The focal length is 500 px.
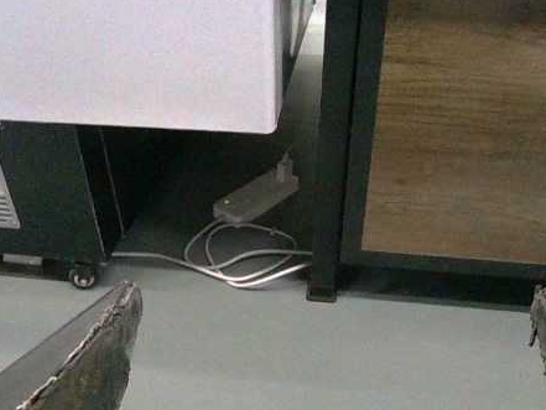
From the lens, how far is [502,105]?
2.083 ft

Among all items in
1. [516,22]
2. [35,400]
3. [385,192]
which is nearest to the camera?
[35,400]

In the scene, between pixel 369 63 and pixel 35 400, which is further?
pixel 369 63

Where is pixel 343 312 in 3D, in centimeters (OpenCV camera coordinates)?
(12.5, 18.9, 86.7)

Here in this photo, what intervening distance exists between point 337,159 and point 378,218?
118mm

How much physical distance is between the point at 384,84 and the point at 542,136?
22.7 cm

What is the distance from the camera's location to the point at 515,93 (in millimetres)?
623

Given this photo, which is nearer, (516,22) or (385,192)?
(516,22)

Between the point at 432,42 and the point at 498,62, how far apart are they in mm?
87

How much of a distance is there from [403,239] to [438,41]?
12.06 inches

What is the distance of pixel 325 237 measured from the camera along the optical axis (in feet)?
2.626

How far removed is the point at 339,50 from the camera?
628 mm

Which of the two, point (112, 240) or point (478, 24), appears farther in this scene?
point (112, 240)

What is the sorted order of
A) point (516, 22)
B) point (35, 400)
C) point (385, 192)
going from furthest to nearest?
point (385, 192) > point (516, 22) > point (35, 400)

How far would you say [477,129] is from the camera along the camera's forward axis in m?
0.658

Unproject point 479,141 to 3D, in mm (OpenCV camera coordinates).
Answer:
(285, -87, 666)

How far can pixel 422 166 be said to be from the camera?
27.53 inches

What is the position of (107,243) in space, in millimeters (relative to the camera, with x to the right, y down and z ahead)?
(-291, 67, 880)

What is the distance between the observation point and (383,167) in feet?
2.331

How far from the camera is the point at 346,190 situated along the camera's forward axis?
0.738 m

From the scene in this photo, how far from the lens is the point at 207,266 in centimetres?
95.4

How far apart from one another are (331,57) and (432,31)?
130mm

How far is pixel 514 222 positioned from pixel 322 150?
0.307 m
